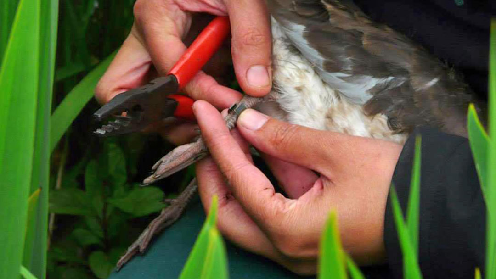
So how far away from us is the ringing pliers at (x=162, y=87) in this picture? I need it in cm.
Looks like 59.6 centimetres.

